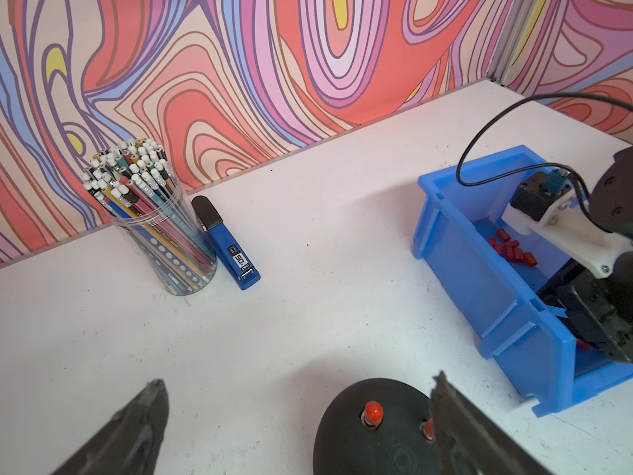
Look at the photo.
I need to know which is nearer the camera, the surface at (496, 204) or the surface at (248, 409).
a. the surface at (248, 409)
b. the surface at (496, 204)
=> a. the surface at (248, 409)
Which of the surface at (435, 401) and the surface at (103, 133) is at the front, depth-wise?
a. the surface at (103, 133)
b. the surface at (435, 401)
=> b. the surface at (435, 401)
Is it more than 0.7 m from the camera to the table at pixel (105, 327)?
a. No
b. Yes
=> a. No
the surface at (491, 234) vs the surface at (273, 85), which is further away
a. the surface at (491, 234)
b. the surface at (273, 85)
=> b. the surface at (273, 85)
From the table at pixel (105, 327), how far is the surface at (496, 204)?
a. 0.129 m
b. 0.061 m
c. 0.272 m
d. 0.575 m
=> d. 0.575 m
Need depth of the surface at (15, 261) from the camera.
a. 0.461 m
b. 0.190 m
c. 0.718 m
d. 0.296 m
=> a. 0.461 m
